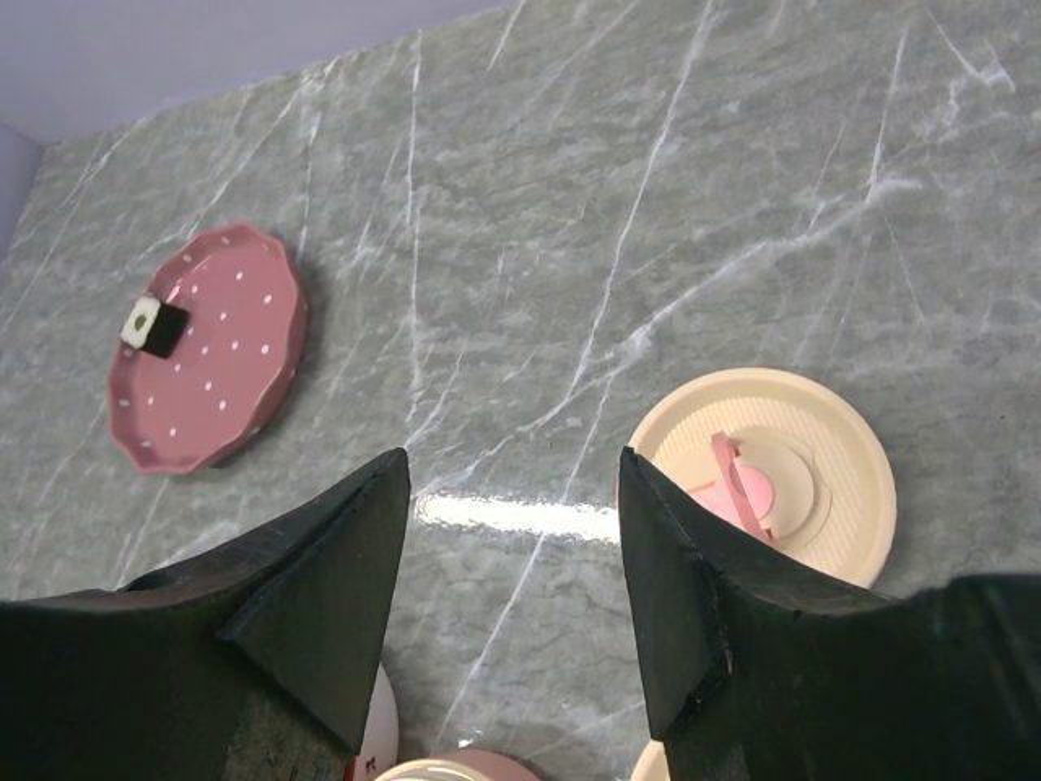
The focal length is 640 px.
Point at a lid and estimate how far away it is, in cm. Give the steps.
Location: (825, 500)
Opposite edges: (670, 393), (895, 521)
Span in the image = √((895 - 670)² + (521 - 393)²) = 259 px
True span ≈ 10.6 cm
Depth = focal length × true span / span in the image = 640 × 10.6 / 259 = 26.2 cm
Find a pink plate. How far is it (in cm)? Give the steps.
Location: (186, 407)
Opposite edges: (144, 472), (271, 238)
Span in the image = √((271 - 144)² + (472 - 238)²) = 266 px
True span ≈ 19.1 cm
Depth = focal length × true span / span in the image = 640 × 19.1 / 266 = 46.0 cm
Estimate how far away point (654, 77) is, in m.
0.386
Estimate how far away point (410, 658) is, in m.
0.340
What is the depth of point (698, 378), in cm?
29.9
